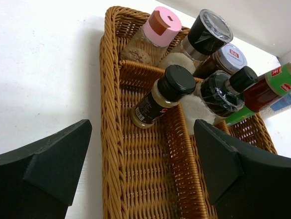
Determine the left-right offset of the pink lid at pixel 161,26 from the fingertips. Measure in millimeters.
That's 23 mm right.
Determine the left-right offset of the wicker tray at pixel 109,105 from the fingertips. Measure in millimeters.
That's 39 mm left.
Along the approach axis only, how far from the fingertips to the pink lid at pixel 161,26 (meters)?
0.160 m more.
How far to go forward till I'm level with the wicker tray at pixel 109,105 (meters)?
Close to 0.057 m.
